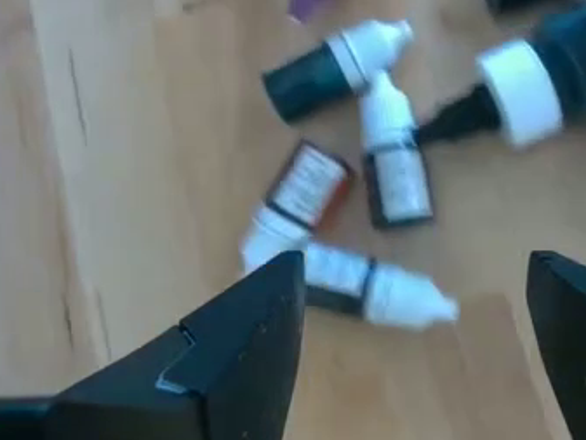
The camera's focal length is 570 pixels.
How distant is the point at x=468, y=213 from the point at x=527, y=146? Report lengths in m. Number only.
Answer:
0.028
How distant is the point at x=291, y=228 from the point at x=379, y=190? Report lengths in m. Number only.
Answer:
0.028
How distant is the point at x=564, y=298 from the point at x=166, y=70? Report lengths in m. Number only.
Answer:
0.159
If I'm looking through this camera, how far away is the point at x=468, y=213? Report lengths in m. Number only.
Answer:
0.170
Give me the depth of the point at x=379, y=190. Report lengths in m. Number only.
Answer:
0.162
Quick one: depth of the point at x=291, y=228? Report lengths in m. Number only.
Answer:
0.168
